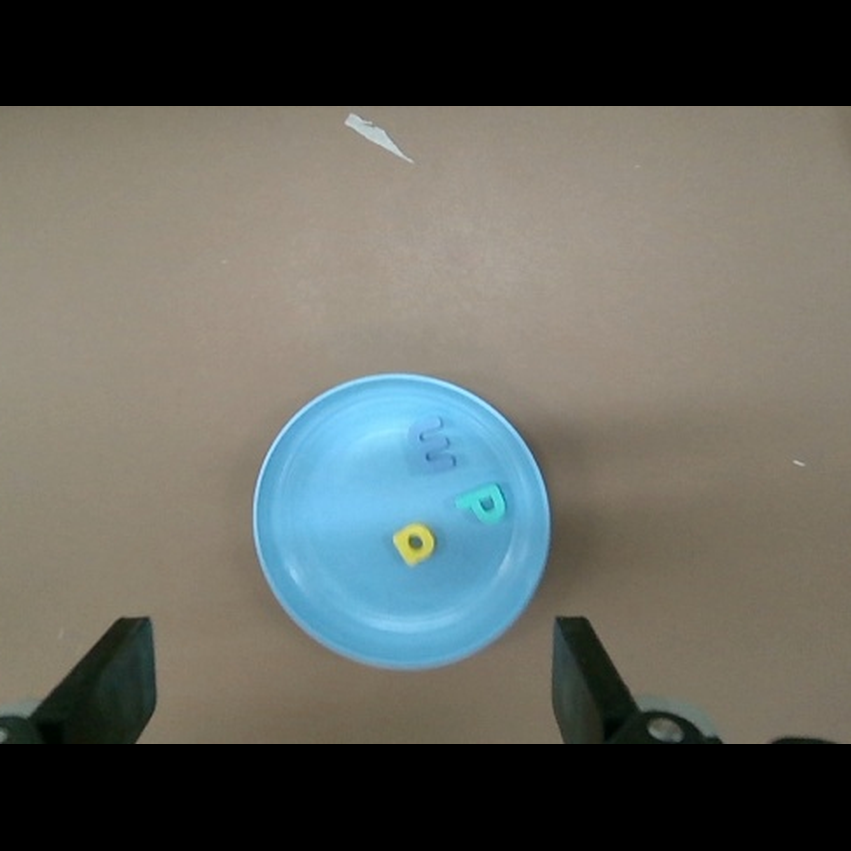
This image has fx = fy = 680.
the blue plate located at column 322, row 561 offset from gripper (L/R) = 43 millimetres left
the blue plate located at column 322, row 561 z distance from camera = 471 millimetres
